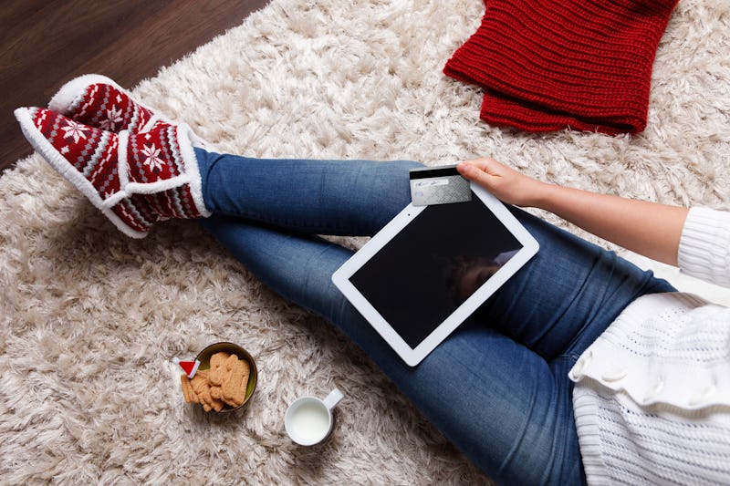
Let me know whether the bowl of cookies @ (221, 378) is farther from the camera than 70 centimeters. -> yes
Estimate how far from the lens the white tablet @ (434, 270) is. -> Close to 89.6 centimeters.
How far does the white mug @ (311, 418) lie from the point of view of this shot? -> I'd estimate 100.2 centimeters.
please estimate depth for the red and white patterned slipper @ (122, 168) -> Around 99.7 centimeters.
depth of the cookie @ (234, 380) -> I'd say 99.1 centimeters.
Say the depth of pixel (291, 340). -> Estimated at 107.3 centimeters.
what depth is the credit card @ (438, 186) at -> About 89.5 centimeters.
